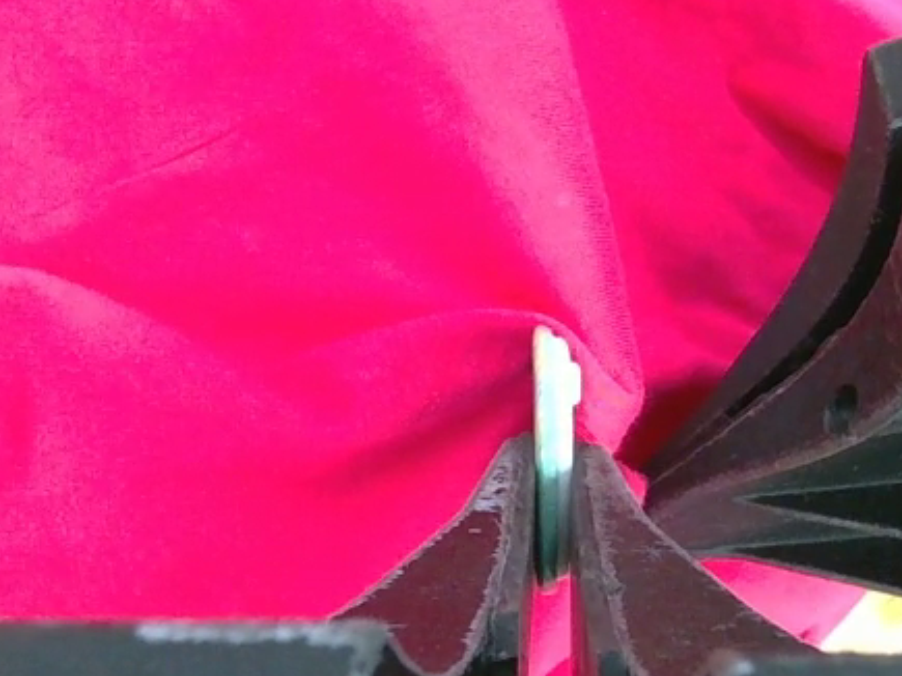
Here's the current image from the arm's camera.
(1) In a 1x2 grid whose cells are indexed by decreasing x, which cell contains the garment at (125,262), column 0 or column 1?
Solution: column 1
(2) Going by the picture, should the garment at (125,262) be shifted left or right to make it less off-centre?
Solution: right
